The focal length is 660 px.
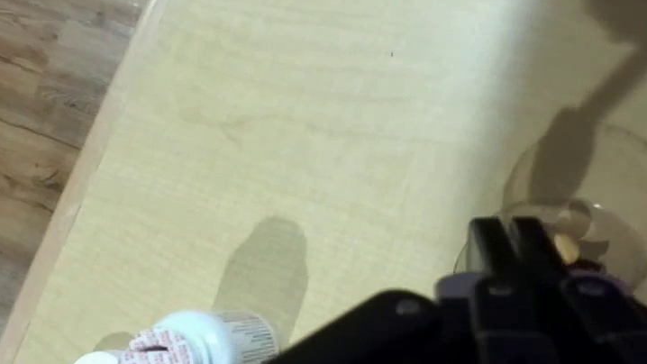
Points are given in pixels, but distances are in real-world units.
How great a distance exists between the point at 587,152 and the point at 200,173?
0.228 meters

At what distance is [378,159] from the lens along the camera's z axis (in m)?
0.382

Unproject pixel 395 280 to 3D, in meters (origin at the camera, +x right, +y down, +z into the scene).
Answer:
(0.040, 0.055, 0.365)

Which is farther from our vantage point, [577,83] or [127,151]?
[127,151]

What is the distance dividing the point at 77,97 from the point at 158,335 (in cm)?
120.9

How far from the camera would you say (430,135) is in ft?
1.230

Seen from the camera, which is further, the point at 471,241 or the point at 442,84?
the point at 442,84

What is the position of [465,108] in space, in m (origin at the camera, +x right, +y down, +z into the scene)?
(0.081, -0.042, 0.372)

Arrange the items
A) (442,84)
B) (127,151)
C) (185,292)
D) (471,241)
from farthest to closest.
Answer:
(127,151) > (185,292) > (442,84) > (471,241)

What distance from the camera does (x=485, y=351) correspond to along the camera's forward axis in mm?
98

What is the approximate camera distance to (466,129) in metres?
0.369

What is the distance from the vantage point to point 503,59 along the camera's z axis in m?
0.370

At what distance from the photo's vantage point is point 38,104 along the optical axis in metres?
1.442

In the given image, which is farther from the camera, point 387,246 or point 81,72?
point 81,72

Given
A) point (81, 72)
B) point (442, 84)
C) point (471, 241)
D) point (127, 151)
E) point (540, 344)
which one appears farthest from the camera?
point (81, 72)

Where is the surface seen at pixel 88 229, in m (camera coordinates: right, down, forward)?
(-0.145, 0.030, 0.431)

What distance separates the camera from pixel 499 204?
35.5 cm

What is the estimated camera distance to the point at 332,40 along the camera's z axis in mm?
406

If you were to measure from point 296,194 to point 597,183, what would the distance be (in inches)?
6.72

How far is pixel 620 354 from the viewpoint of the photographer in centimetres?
9.8

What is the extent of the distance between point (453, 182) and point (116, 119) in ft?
0.727

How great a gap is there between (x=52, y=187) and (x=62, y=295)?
103.6 centimetres
